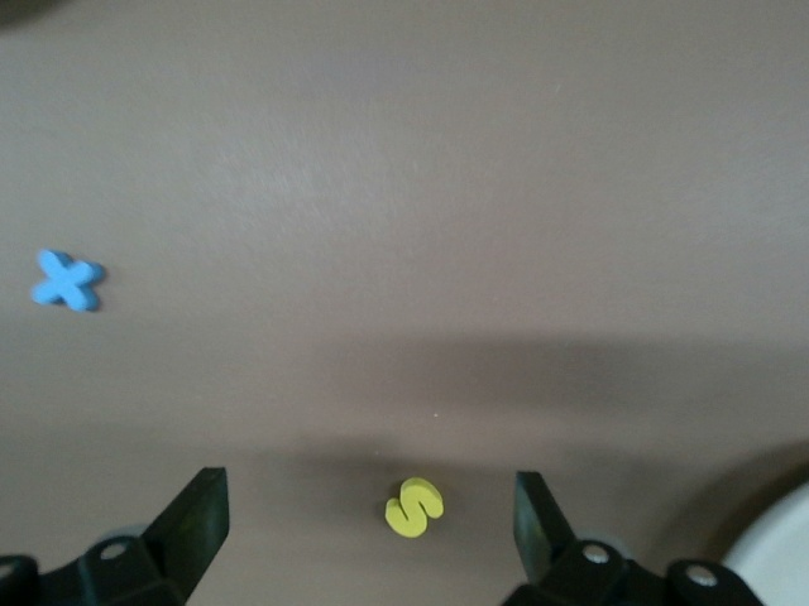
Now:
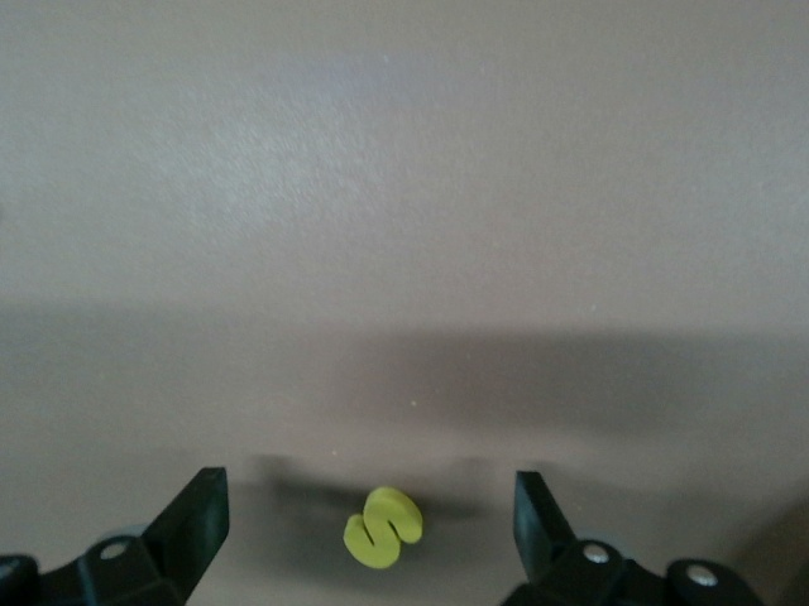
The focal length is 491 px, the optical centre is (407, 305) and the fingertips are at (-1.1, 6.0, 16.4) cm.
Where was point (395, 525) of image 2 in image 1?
[424, 505]
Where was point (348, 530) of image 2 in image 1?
[388, 510]
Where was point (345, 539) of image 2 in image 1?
[386, 516]
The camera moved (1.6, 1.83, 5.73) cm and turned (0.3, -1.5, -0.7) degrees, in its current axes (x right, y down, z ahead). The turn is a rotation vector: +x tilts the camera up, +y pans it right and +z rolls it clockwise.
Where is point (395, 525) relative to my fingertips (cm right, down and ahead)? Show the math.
Same point in image 1: (424, 505)
Lens distortion: small
Without the rotation = (424, 505) rotated by (-0.3, 1.5, 0.7) degrees = (434, 509)
Parallax in x = 434 - 395 = 39 px
Pixels from centre = 434 - 407 = 27 px
Depth = (focal length × move right - pixels from centre × move ahead) / parallax = (491 × 1.6 - 27 × 5.73) / 39 = (785.6 - 154.71) / 39 = 630.89 / 39 = 16.2 cm
Right of the camera = (x - centre x) × depth / focal length = (395 - 407) × 16.2 / 491 = -0.4 cm
Down from the camera = (y - centre y) × depth / focal length = (525 - 305) × 16.2 / 491 = 7.3 cm
From the fingertips = (right, down, depth) - fingertips = (-0.4, 7.3, 16.2) - (-1.1, 6.0, 16.4) = (0.7, 1.3, -0.2) cm
Would closing now pinch that exact spot? maybe
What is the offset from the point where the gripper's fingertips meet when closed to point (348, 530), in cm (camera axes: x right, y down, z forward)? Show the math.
Same point in image 1: (388, 510)
Lens distortion: small
Without the rotation = (388, 510) rotated by (-0.3, 1.5, 0.7) degrees = (398, 513)
Parallax in x = 398 - 348 = 50 px
Pixels from centre = 398 - 407 = -9 px
Depth = (focal length × move right - pixels from centre × move ahead) / parallax = (491 × 1.6 - (-9) × 5.73) / 50 = (785.6 - (-51.57)) / 50 = 837.17 / 50 = 16.7 cm
Right of the camera = (x - centre x) × depth / focal length = (348 - 407) × 16.7 / 491 = -2.0 cm
Down from the camera = (y - centre y) × depth / focal length = (530 - 305) × 16.7 / 491 = 7.7 cm
From the fingertips = (right, down, depth) - fingertips = (-2.0, 7.7, 16.7) - (-1.1, 6.0, 16.4) = (-0.9, 1.7, 0.3) cm
Would closing now pinch that exact spot? no
